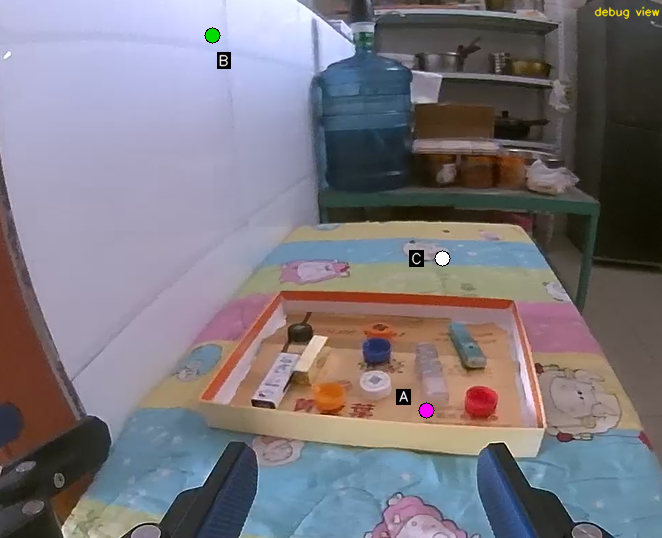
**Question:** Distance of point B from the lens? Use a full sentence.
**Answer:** Point B has a depth from the camera of 56.6 centimeters.

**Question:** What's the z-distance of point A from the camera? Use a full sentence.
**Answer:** The photo places point A at a depth of 36.2 centimeters.

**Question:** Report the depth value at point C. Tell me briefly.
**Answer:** Point C appears at a camera distance of 71.1 centimeters.

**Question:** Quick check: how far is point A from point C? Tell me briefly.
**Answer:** Point A and point C are 39.3 centimeters apart.

